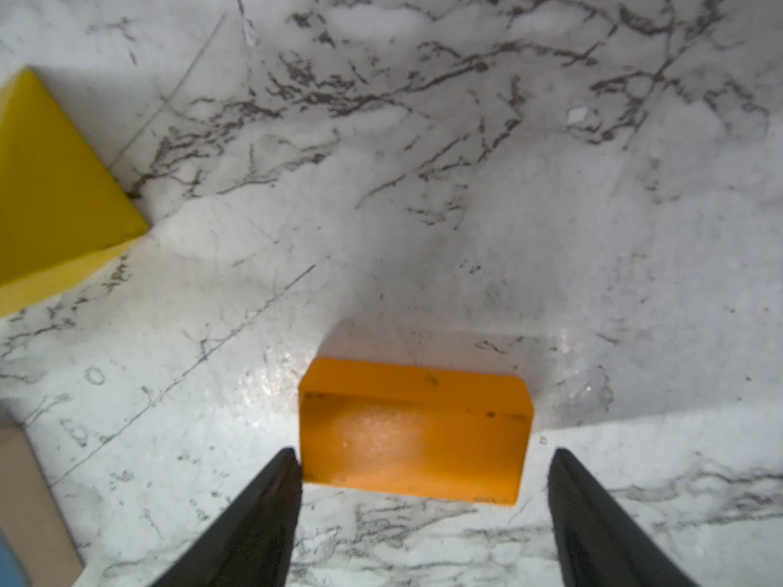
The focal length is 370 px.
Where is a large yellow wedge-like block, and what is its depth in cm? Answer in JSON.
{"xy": [410, 430], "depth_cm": 8.8}
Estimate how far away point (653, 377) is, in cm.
10.0
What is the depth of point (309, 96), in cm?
8.2
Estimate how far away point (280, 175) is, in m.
0.088
